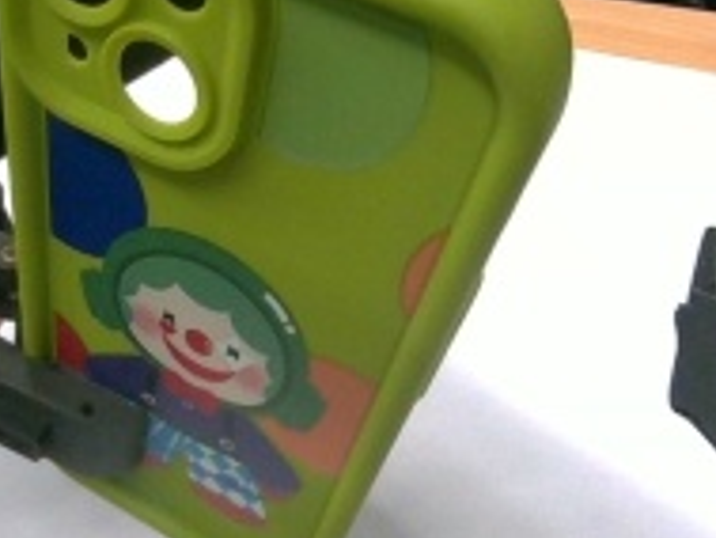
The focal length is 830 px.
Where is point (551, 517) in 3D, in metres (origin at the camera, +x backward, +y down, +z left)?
(-0.271, 0.077, -0.059)

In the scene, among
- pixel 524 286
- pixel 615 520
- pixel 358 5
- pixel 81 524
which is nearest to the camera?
pixel 358 5

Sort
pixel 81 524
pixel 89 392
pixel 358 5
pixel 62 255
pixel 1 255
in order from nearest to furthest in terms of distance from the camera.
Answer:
pixel 358 5
pixel 62 255
pixel 89 392
pixel 1 255
pixel 81 524

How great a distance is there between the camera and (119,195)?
0.122 metres

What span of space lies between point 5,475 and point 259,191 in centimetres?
26.4

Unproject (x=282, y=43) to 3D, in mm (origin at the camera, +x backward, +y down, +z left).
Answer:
(-95, -26, 9)

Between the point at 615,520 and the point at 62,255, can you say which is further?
the point at 615,520

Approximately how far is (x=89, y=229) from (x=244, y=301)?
29mm

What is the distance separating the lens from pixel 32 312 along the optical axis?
0.152m

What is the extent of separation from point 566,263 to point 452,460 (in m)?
0.107

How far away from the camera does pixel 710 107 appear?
41.8 centimetres

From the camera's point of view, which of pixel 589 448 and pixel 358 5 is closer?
pixel 358 5

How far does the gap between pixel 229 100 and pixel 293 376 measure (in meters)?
0.051

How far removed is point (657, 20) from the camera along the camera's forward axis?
53.0 centimetres

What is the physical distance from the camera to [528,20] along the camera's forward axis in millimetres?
85

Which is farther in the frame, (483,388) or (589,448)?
(483,388)

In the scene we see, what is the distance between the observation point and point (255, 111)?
0.336 ft

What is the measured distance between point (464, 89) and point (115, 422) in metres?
0.105

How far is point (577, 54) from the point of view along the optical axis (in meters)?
0.481

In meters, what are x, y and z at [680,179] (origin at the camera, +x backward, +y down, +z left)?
(-0.382, -0.040, -0.140)

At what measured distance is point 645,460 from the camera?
0.280m

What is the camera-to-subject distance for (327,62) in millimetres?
94

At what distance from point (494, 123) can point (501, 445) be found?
0.219 m
